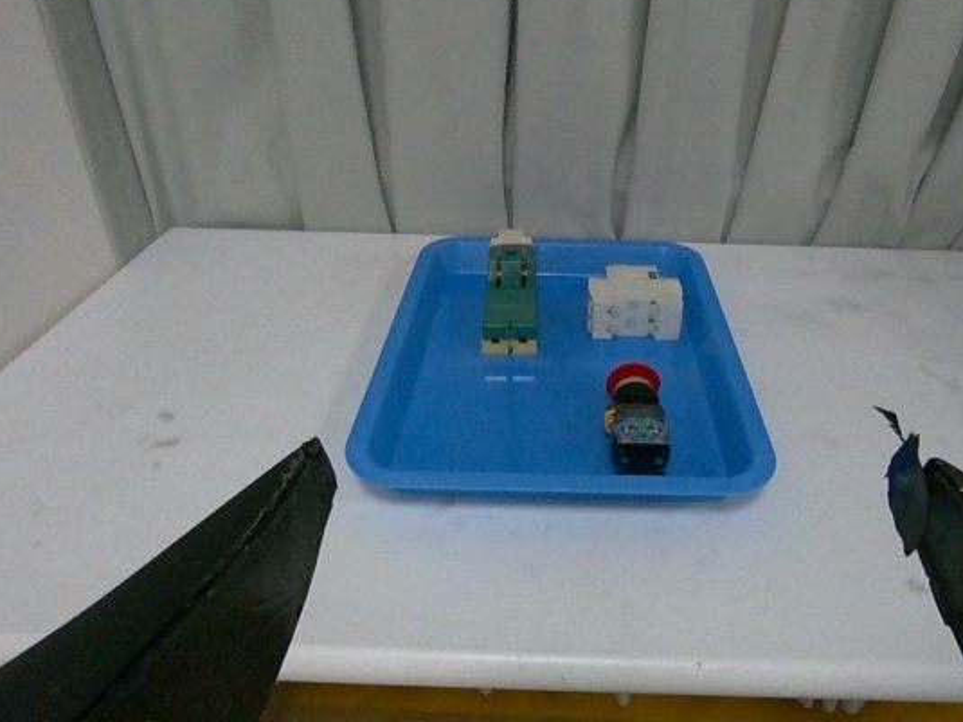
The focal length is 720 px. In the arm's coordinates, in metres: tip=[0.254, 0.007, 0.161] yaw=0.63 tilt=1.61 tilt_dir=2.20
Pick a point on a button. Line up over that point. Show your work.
Button: pixel (639, 416)
Where the gripper would land: below the image
Gap right in the image ≈ 0.057 m
Gap up in the image ≈ 0.292 m
Image right, in the arm's axes = (cos(yaw), sin(yaw)) = (cos(0.63), sin(0.63)) = (0.808, 0.589)
Image up, in the arm's axes = (-sin(yaw), cos(yaw)) = (-0.589, 0.808)
Move = gap right · image right + gap up · image up = 0.057 · (0.808, 0.589) + 0.292 · (-0.589, 0.808) = (-0.126, 0.270) m
New position = tip + move = (0.254, 0.007) + (-0.126, 0.270) = (0.128, 0.277) m
Length of the move = √((-0.126)² + 0.270²) = 0.298 m
Lined up before the move (within 0.02 m)? 0.298 ≥ 0.02, so no
